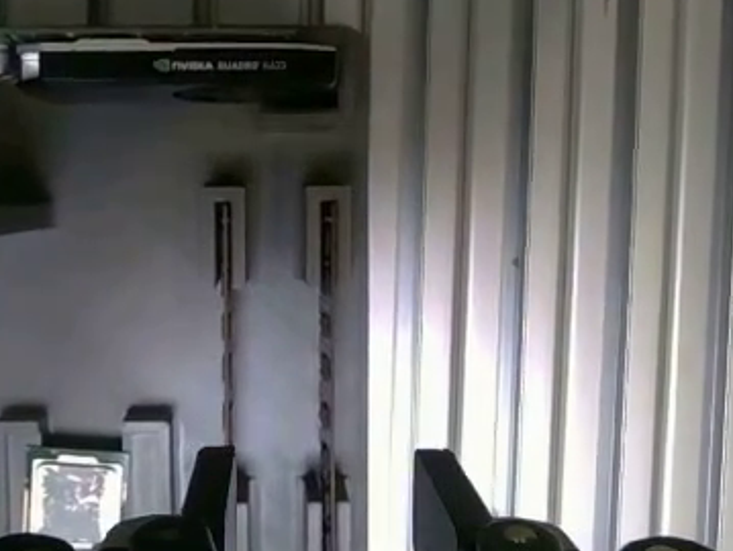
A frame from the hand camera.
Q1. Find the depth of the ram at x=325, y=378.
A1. The depth of the ram at x=325, y=378 is 30.2cm.

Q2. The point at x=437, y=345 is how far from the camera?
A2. Relative to the camera, the point at x=437, y=345 sits at a depth of 31.2cm.

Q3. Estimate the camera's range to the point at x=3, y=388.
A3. The camera depth at the point at x=3, y=388 is 28.7cm.

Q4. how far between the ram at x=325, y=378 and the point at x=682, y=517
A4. The distance of the ram at x=325, y=378 from the point at x=682, y=517 is about 15.2cm.

